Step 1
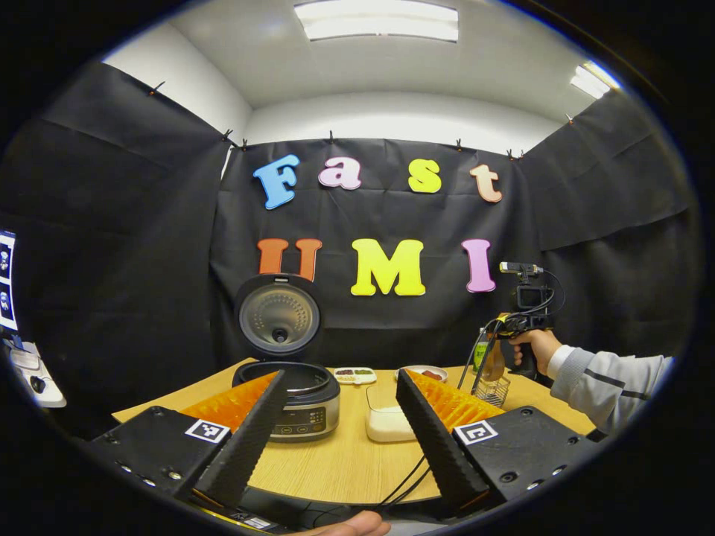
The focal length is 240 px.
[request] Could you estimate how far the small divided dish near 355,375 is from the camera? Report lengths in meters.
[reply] 0.771 m
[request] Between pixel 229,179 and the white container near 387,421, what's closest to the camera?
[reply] The white container near 387,421
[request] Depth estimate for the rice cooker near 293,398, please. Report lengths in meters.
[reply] 0.333 m
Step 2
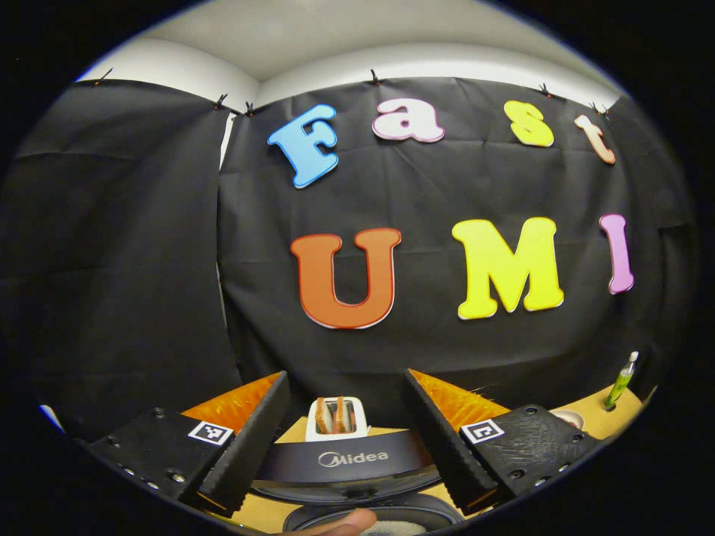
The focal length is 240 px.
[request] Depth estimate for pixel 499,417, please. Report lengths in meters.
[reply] 0.067 m
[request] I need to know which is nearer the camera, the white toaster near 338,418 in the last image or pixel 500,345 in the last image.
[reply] The white toaster near 338,418 in the last image
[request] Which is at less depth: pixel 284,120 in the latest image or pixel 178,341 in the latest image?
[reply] Pixel 178,341 in the latest image
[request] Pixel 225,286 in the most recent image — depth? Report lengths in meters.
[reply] 0.647 m
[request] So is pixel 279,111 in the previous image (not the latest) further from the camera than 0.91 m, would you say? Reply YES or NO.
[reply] YES
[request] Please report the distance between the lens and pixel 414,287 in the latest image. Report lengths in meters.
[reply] 0.563 m
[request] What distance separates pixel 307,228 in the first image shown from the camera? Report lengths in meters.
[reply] 1.055 m
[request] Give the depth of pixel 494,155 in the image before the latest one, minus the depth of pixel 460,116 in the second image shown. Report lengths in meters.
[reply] 0.562 m
